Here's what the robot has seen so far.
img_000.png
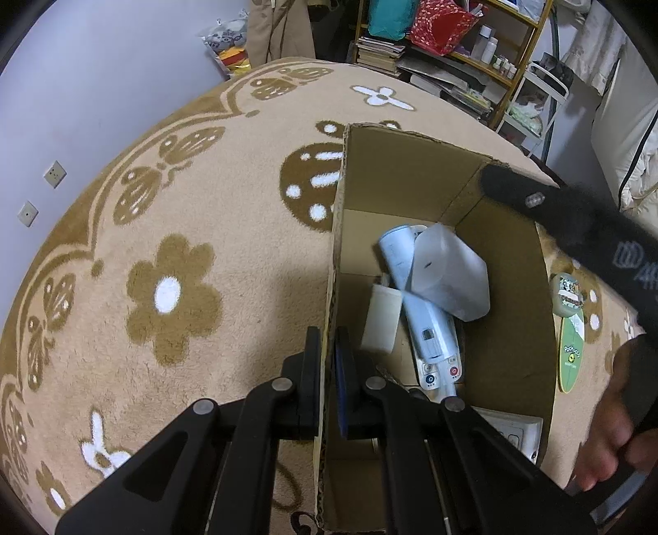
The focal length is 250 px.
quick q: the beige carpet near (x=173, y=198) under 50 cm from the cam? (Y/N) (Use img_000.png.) Y
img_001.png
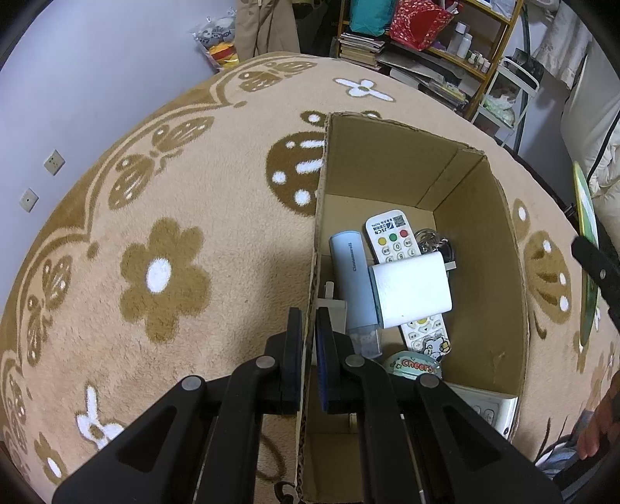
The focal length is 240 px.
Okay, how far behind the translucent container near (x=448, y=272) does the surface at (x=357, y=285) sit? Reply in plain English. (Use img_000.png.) by 6.3 cm
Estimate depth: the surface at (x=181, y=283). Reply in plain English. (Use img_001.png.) It's roughly 20.4 cm from the lens.
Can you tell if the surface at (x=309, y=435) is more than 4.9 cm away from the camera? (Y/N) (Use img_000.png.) Y
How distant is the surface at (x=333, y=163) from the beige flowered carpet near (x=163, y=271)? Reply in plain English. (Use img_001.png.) roughly 19.3 cm
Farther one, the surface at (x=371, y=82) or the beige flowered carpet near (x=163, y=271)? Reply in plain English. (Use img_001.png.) The surface at (x=371, y=82).
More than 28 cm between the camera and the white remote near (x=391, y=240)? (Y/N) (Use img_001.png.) N
